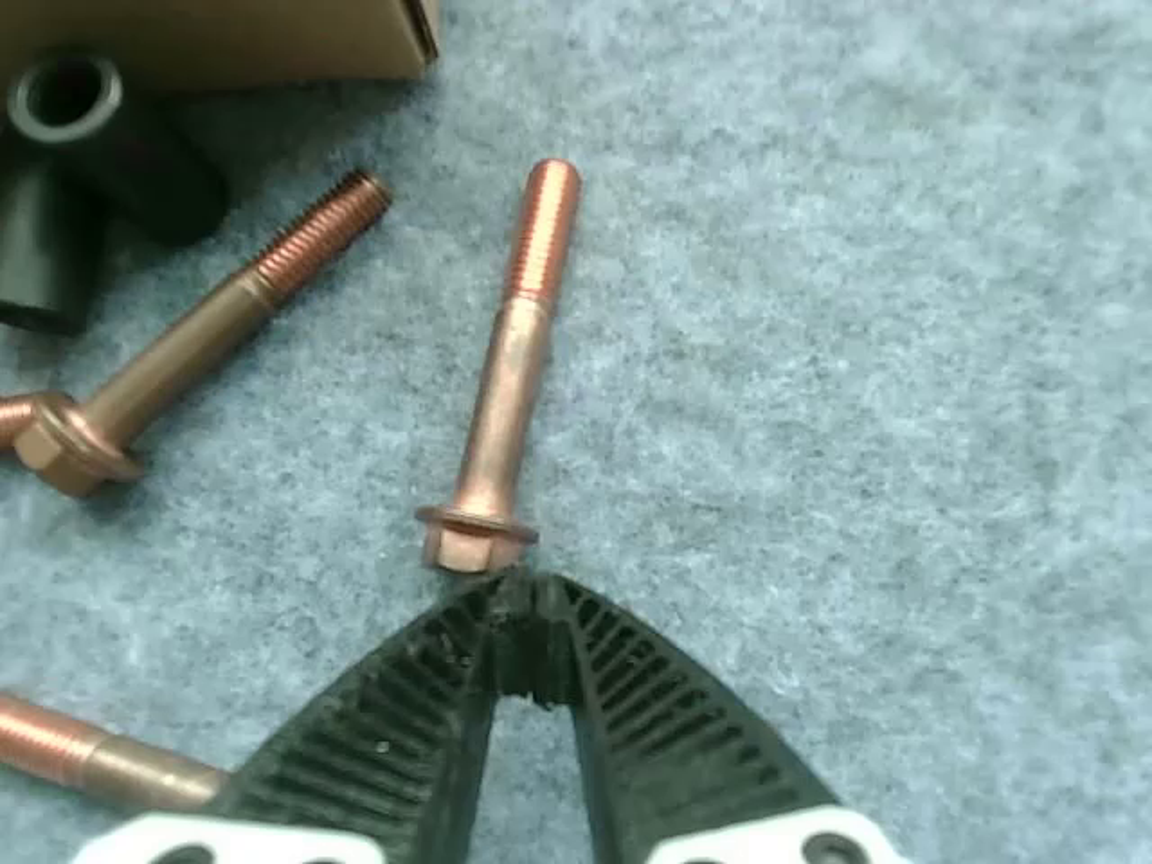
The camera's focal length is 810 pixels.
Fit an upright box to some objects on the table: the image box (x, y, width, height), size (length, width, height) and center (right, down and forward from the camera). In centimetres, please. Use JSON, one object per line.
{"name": "copper flange bolt", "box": [416, 158, 165, 414], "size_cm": [7.1, 1.6, 1.5], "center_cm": [-1.0, -1.3, 13.7]}

